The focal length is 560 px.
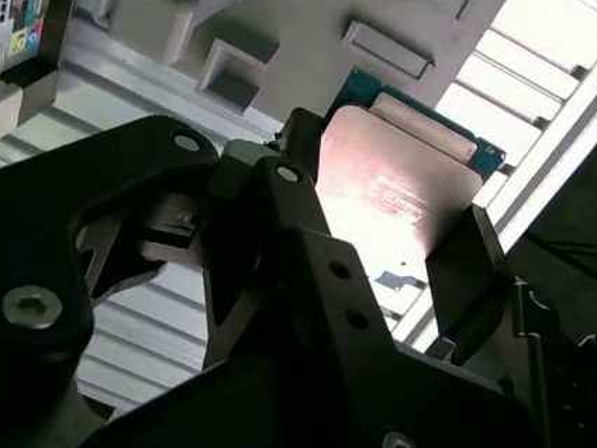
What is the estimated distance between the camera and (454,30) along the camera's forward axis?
0.334 m

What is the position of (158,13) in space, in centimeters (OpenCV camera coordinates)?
(-5.4, -8.2, 22.1)

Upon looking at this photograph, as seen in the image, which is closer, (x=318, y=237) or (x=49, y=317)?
(x=49, y=317)

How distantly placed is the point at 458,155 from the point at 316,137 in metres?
0.036

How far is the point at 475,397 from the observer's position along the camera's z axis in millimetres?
82

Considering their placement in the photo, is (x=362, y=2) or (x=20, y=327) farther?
(x=362, y=2)

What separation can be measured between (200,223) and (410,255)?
0.068 meters

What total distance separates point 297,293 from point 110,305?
0.469m

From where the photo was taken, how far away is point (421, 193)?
141 mm

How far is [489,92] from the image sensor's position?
358 mm

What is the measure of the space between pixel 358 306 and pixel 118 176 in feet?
0.142

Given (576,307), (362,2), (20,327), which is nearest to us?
(20,327)

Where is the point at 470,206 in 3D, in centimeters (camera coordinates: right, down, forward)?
(4.5, -0.5, 14.3)

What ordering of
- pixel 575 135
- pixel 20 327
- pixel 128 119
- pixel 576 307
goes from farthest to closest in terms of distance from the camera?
1. pixel 576 307
2. pixel 128 119
3. pixel 575 135
4. pixel 20 327

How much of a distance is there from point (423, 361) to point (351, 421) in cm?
2.5

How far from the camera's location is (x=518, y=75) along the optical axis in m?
0.349

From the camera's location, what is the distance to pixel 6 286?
66 mm

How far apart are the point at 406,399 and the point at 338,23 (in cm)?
31.4

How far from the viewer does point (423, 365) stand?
0.083m

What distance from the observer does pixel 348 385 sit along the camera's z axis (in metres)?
0.066

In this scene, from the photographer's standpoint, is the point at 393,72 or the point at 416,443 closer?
the point at 416,443

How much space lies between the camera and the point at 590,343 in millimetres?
105

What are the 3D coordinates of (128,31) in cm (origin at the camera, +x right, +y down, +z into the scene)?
(-6.7, -7.7, 22.7)
